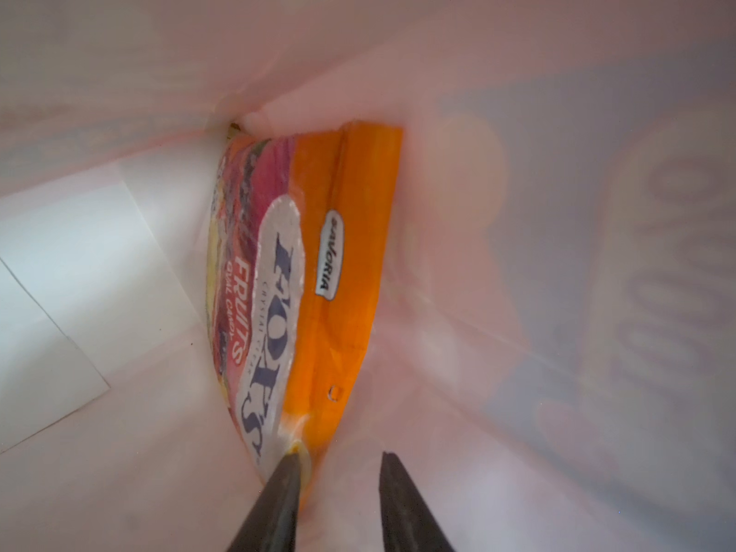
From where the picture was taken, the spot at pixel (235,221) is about 16 cm away.
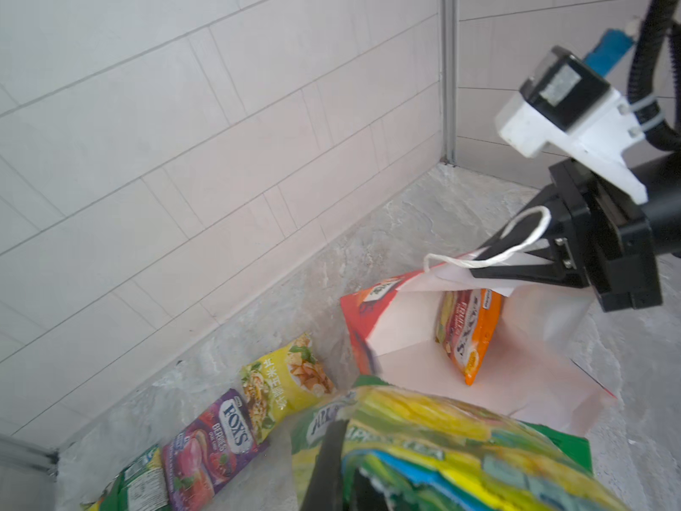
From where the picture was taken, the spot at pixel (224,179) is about 57 cm away.
